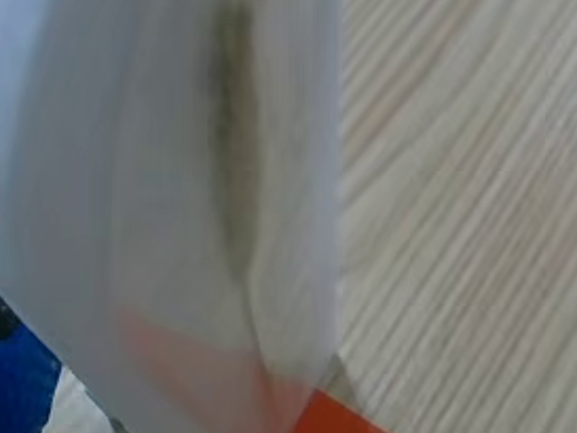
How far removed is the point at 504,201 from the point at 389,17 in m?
0.063

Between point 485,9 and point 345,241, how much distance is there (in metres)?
0.081

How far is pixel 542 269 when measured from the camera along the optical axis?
7.78 inches

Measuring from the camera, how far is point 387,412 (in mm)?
183

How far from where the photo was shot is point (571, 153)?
212 millimetres

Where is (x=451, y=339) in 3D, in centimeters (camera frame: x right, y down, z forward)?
(3.7, 2.8, 19.0)

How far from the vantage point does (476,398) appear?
0.183m

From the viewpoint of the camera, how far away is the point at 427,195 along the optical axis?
20.8 cm

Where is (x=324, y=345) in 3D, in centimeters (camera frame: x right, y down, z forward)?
(0.8, 2.9, 18.6)

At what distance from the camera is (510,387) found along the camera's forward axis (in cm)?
18.4

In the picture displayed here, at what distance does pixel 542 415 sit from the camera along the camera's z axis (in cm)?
18.1

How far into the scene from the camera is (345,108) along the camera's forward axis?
0.221 meters

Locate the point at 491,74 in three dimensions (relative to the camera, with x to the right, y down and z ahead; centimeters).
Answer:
(5.4, -3.7, 22.4)

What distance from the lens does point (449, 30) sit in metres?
0.232
